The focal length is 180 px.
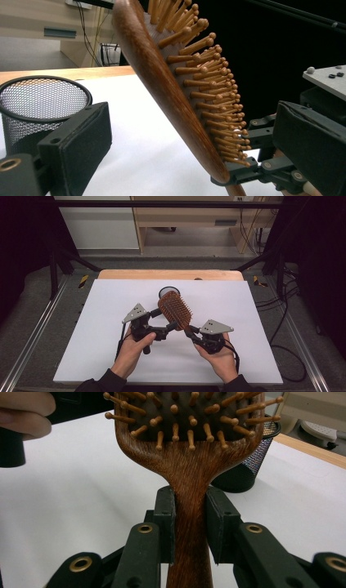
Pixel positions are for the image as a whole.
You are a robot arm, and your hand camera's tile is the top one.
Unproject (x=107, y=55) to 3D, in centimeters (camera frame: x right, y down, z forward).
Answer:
(-64.7, -42.1, 173.0)

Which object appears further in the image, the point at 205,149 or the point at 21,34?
the point at 21,34

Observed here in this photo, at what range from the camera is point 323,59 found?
90.5 cm

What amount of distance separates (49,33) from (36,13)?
0.143 meters

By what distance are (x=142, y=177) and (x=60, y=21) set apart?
1.417 meters

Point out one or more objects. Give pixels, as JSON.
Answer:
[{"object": "mesh cup", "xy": [40, 106]}]

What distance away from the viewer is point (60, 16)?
1231 millimetres

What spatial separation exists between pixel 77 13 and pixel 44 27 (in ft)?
0.802

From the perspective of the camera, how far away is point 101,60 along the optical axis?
170.6 cm

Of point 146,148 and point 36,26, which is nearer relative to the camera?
point 146,148

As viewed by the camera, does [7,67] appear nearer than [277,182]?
No

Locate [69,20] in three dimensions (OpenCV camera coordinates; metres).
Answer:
(-0.767, -0.568, 1.291)

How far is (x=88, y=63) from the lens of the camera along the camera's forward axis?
163.0 cm

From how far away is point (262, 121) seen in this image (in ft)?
0.635

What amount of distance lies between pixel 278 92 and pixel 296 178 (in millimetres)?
1082

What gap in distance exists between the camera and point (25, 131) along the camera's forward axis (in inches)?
6.83

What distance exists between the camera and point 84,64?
1.647 m

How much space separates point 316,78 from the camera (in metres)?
0.163
